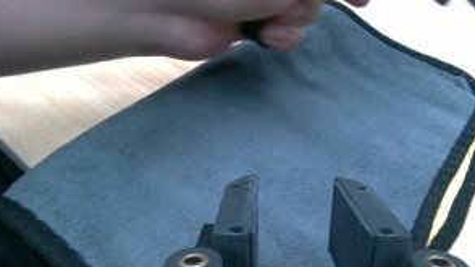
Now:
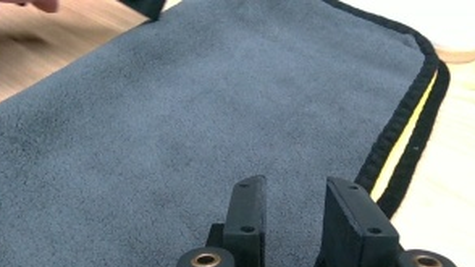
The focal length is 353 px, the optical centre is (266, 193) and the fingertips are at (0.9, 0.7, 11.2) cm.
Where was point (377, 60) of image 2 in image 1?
[432, 99]
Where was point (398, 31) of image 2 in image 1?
[451, 73]
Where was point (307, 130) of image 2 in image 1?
[373, 160]
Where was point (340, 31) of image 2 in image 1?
[396, 69]
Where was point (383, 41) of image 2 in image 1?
[437, 81]
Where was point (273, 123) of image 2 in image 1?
[343, 152]
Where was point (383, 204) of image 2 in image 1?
[443, 233]
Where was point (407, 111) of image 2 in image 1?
[463, 149]
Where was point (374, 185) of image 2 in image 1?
[435, 215]
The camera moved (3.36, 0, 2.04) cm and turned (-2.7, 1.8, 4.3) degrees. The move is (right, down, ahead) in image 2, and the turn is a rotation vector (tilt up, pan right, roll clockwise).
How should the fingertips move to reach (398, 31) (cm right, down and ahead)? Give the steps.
In image 1: (451, 73)
Lens distortion: small
Corrected for the turn = (451, 73) rotated by (2.7, -1.8, -4.3) degrees = (430, 43)
Shift in x = 430 - 398 = 32 px
Pixels from centre = 430 - 266 = 164 px
Depth = (focal length * move right - pixels from centre * move ahead) / shift = (353 * 3.36 - 164 * 2.04) / 32 = (1186.08 - 334.56) / 32 = 851.52 / 32 = 26.6 cm
Right of the camera ≈ 10.1 cm
Down from the camera ≈ -12.4 cm
Offset = (right, down, depth) - fingertips = (10.1, -12.4, 26.6) - (0.9, 0.7, 11.2) = (9.2, -13.1, 15.4) cm
Between the fingers? no
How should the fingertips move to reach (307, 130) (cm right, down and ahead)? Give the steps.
In image 1: (373, 160)
Lens distortion: small
Corrected for the turn = (373, 160) rotated by (2.7, -1.8, -4.3) degrees = (358, 136)
Shift in x = 358 - 307 = 51 px
Pixels from centre = 358 - 266 = 92 px
Depth = (focal length * move right - pixels from centre * move ahead) / shift = (353 * 3.36 - 92 * 2.04) / 51 = (1186.08 - 187.68) / 51 = 998.4 / 51 = 19.6 cm
Right of the camera = (x - centre x) * depth / focal length = (307 - 266) * 19.6 / 353 = 2.3 cm
Down from the camera = (y - centre y) * depth / focal length = (130 - 193) * 19.6 / 353 = -3.5 cm
Offset = (right, down, depth) - fingertips = (2.3, -3.5, 19.6) - (0.9, 0.7, 11.2) = (1.4, -4.2, 8.4) cm
Between the fingers? no
